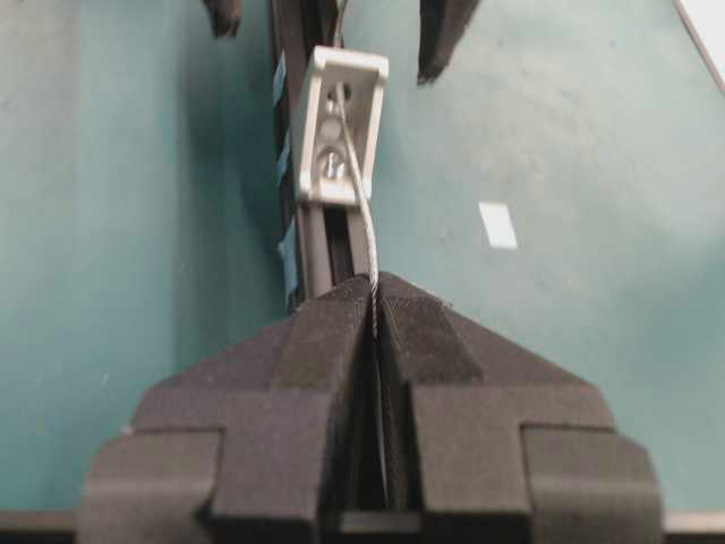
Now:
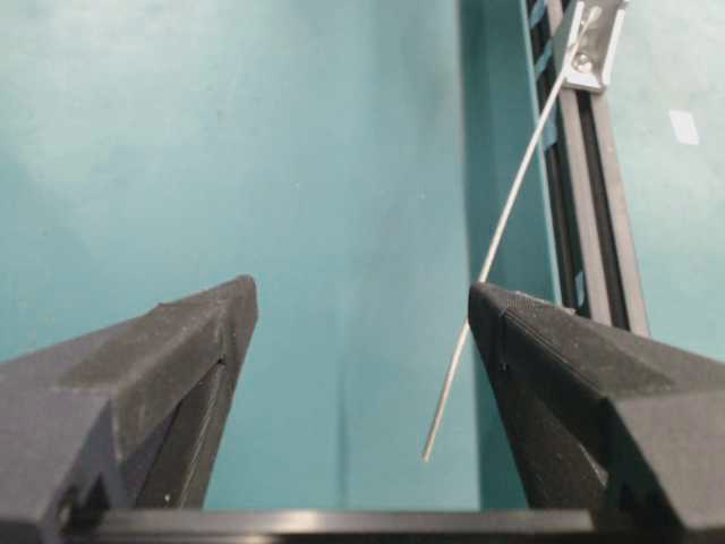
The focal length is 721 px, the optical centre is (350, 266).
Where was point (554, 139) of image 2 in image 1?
[296, 282]
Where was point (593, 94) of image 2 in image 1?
[349, 210]
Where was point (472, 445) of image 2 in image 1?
out of view
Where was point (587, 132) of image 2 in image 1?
[341, 269]
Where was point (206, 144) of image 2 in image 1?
out of view
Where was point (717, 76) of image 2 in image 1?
[539, 149]
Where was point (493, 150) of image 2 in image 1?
[227, 287]
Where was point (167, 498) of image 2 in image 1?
on the gripper
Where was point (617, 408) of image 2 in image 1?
on the gripper
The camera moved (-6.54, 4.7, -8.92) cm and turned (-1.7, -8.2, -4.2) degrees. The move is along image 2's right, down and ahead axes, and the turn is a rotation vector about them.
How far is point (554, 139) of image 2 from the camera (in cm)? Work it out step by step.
Match in image 1: (296, 282)
Lens distortion: small
With the camera's turn undone = (296, 282) rotated by (1.7, 8.2, 4.2) degrees = (399, 260)
Disparity in x = 399 - 554 = -155 px
Pixels from centre = 399 - 350 = 49 px
Depth = (focal length * move right - pixels from centre * move ahead) / disparity = (721 * (-6.54) - 49 * (-8.92)) / (-155) = (-4715.34 - (-437.08)) / (-155) = -4278.26 / (-155) = 27.6 cm
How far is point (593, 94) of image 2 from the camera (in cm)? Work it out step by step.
Match in image 1: (349, 210)
Lens distortion: small
With the camera's turn undone = (349, 210) rotated by (1.7, 8.2, 4.2) degrees = (458, 192)
Disparity in x = 458 - 593 = -135 px
Pixels from centre = 458 - 350 = 108 px
Depth = (focal length * move right - pixels from centre * move ahead) / disparity = (721 * (-6.54) - 108 * (-8.92)) / (-135) = (-4715.34 - (-963.36)) / (-135) = -3751.98 / (-135) = 27.8 cm
